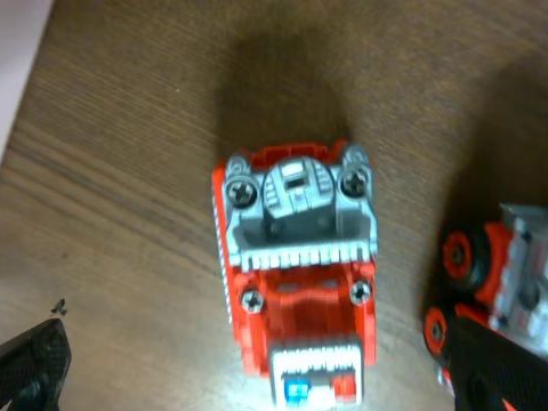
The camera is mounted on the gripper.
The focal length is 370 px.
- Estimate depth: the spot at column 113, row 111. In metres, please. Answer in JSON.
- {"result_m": 0.177}
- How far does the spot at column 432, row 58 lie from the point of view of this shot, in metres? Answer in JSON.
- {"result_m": 0.176}
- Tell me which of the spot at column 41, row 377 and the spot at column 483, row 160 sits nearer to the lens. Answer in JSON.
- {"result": "spot at column 41, row 377"}
